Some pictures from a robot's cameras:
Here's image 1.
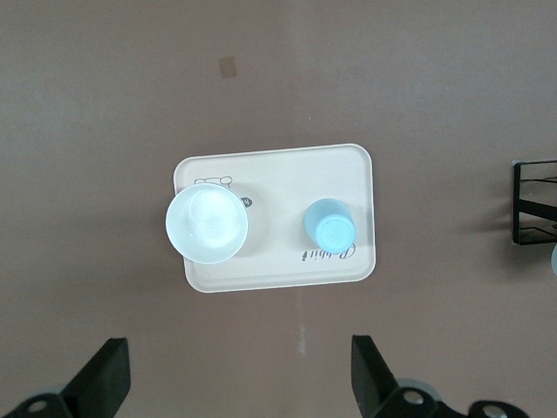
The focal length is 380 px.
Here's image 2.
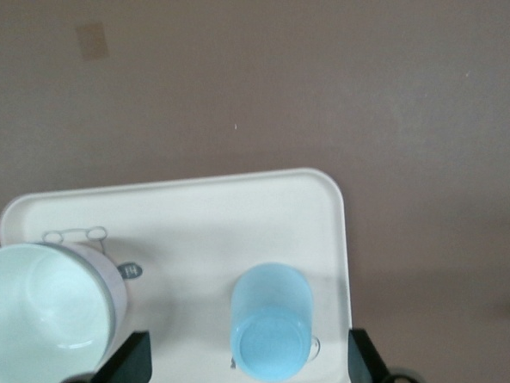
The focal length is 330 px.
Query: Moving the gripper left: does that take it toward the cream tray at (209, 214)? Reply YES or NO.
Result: YES
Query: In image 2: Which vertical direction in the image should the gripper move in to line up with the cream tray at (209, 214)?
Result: up
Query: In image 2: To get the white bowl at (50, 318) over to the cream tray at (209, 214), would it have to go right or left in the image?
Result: right
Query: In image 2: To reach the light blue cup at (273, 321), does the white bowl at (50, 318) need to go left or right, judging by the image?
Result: right
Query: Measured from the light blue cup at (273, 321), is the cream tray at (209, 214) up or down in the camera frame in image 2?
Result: up
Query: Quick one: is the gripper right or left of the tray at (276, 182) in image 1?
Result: left
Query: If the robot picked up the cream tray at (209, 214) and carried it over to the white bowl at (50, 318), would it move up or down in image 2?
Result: down
